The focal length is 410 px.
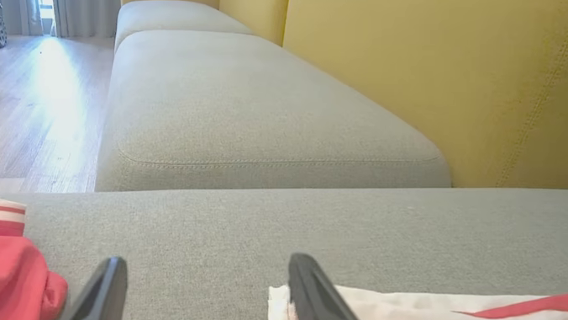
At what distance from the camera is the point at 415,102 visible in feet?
2.899

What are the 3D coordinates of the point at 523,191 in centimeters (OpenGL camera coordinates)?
(27.7, -4.0, -53.3)

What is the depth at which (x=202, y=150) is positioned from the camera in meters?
0.590

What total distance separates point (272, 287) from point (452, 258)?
0.154 m

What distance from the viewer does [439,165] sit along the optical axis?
74.2cm

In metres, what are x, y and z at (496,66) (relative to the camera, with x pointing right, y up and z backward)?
(0.318, 0.137, -0.719)

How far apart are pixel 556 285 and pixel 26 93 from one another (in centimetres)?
213.3

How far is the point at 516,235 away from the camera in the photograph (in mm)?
397

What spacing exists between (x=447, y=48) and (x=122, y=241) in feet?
2.322

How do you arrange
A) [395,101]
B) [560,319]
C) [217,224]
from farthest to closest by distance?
[395,101], [217,224], [560,319]

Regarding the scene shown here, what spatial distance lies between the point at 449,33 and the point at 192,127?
49.3 centimetres

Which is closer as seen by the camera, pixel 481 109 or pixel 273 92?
pixel 481 109

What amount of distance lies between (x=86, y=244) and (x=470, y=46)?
0.704 meters

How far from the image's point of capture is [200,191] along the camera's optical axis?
0.421 m

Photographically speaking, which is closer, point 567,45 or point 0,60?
point 567,45

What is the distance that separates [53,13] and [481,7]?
3412 mm

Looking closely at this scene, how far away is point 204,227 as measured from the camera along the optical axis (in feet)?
1.119

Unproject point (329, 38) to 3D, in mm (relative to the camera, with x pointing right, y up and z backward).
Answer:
(121, 335, -1272)

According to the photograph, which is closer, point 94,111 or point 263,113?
point 263,113

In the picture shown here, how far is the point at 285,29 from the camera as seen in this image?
1660 mm

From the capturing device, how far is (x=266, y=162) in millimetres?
609

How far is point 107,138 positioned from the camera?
65.4 centimetres

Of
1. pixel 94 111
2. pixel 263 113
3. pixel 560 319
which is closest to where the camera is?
pixel 560 319
